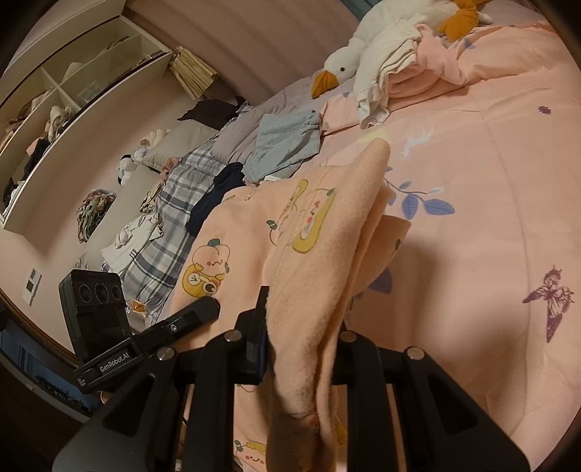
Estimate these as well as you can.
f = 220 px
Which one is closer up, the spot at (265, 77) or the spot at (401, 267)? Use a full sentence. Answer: Between the spot at (265, 77) and the spot at (401, 267), the one more in the foreground is the spot at (401, 267).
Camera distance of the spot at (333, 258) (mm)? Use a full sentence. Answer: The spot at (333, 258) sits 80 mm from the camera.
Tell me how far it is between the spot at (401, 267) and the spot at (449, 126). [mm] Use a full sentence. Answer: distance from the spot at (401, 267) to the spot at (449, 126) is roughly 252 mm
